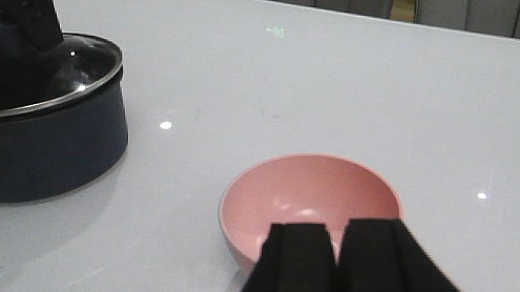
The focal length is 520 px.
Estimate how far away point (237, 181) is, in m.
0.403
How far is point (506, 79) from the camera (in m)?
0.729
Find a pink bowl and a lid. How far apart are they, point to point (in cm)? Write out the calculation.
Pink bowl: at (298, 188), depth ≈ 43.7 cm
Lid: at (77, 76), depth ≈ 45.9 cm
Gap across the image ≈ 21.9 cm
Depth gap = 45.9 − 43.7 = 2.2 cm
Distance = √(gap across the image² + depth gap²) = √(21.9² + 2.2²) = 22.0 cm
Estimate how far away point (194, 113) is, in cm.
60.2
